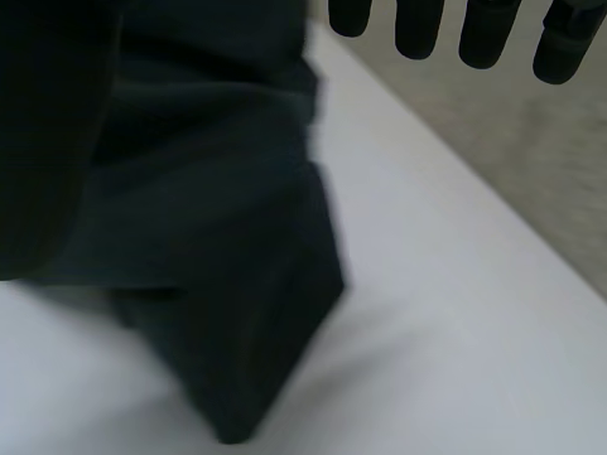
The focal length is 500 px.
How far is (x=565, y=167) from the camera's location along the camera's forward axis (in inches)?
24.18

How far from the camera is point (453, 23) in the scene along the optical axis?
694mm

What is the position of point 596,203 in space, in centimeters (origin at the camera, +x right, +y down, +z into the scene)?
(36.1, -3.0, 59.5)

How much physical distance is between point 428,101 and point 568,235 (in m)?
0.275

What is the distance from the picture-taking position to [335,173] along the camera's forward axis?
0.468 meters

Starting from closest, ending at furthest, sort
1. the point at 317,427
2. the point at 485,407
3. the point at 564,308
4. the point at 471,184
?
the point at 317,427 < the point at 485,407 < the point at 564,308 < the point at 471,184

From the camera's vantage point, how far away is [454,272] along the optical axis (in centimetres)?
44.6

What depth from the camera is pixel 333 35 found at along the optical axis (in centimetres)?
83.5

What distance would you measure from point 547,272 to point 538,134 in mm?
189

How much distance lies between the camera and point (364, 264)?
1.254ft

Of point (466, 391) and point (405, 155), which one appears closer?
point (466, 391)

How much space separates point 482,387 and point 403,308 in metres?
0.079

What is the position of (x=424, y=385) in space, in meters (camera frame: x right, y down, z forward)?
(0.079, 0.103, 0.319)

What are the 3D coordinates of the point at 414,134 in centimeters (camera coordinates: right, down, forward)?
(15.3, -12.9, 68.2)

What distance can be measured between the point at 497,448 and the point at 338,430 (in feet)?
0.388

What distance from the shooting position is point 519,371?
38.4 centimetres

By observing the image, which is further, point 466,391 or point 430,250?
point 430,250

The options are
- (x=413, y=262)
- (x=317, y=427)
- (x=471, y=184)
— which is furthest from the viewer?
(x=471, y=184)

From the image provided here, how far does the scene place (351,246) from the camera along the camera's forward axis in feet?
1.282

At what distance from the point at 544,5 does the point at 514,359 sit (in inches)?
18.18

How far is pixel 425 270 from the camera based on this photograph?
423 millimetres

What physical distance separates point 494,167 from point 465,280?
29.3 cm

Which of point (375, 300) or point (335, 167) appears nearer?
point (375, 300)
